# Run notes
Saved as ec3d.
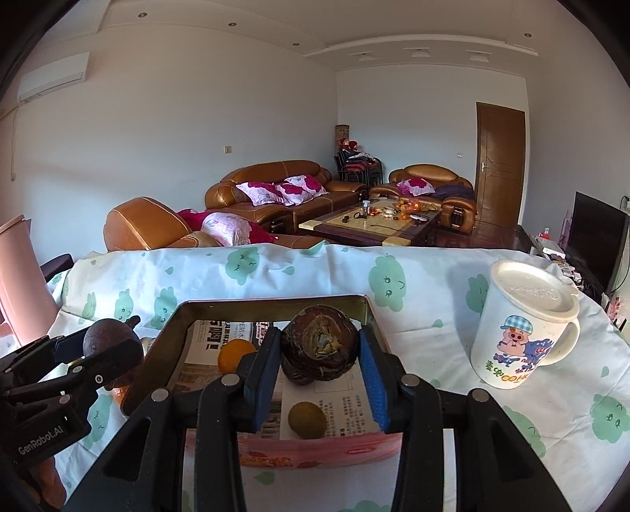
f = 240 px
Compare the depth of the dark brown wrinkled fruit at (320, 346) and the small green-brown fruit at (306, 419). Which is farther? The small green-brown fruit
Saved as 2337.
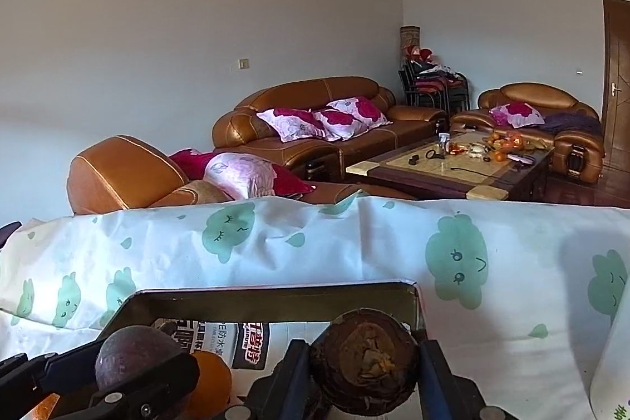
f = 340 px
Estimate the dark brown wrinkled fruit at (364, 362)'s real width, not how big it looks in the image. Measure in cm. 3.6 centimetres
